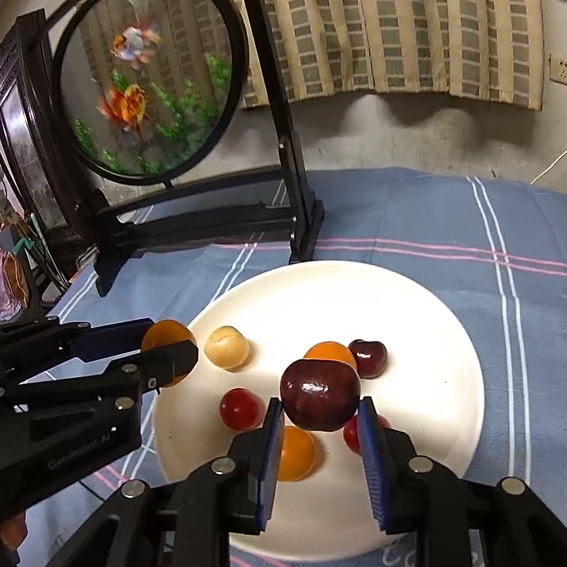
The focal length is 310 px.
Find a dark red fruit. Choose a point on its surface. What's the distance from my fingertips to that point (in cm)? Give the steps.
Where the fingertips would meet: at (325, 413), depth ≈ 12.9 cm
Dark red fruit: at (320, 394), depth ≈ 12.0 cm
Ahead = object depth − fingertip depth = 12.0 − 12.9 = -0.9 cm
Right of the fingertips ≈ -0.2 cm
Down from the fingertips ≈ -1.0 cm
Total distance = √(ahead² + right² + down²) = √((-0.9)² + (-0.2)² + (-1.0)²) = 1.4 cm
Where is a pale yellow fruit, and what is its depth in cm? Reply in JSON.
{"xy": [225, 347], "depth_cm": 25.0}
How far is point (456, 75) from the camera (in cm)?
48.4
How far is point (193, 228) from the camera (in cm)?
39.0
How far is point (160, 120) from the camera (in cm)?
26.4
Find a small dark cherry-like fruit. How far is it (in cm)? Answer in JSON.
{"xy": [368, 358], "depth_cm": 23.4}
